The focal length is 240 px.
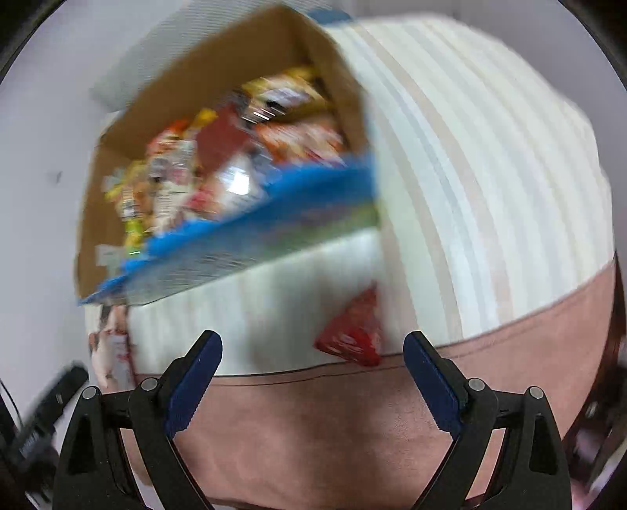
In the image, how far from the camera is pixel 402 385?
6.41 inches

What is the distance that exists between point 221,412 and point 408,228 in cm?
25.8

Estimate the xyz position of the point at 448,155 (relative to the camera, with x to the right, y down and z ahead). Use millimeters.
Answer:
(106, -83, 151)

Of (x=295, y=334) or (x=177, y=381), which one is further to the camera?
(x=295, y=334)

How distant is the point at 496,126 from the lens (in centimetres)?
13.5

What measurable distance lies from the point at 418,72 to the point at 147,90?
31.9 cm

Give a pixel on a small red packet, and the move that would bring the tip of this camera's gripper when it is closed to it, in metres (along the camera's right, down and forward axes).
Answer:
(352, 334), offset (0.029, 0.014, 0.039)

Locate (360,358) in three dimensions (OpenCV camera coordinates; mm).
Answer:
(37, 71, 170)

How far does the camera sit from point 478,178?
0.463 ft

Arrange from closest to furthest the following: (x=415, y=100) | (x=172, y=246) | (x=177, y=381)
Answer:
(x=177, y=381), (x=172, y=246), (x=415, y=100)

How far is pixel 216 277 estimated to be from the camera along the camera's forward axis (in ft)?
0.709

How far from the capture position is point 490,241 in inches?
5.41

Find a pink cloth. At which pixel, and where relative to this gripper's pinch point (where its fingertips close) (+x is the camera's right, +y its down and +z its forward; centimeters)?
[313,431], offset (0.1, 11.6, 5.3)

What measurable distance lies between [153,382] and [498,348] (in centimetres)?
20.5

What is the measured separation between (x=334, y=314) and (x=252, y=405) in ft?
0.414

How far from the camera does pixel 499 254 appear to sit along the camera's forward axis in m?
0.135

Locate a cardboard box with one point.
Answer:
(220, 66)

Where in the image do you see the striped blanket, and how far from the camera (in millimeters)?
(489, 176), 137 millimeters

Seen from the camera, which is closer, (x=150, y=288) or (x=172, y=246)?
(x=172, y=246)

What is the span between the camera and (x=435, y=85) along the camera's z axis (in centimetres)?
15.6

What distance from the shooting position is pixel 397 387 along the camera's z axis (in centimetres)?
16.4
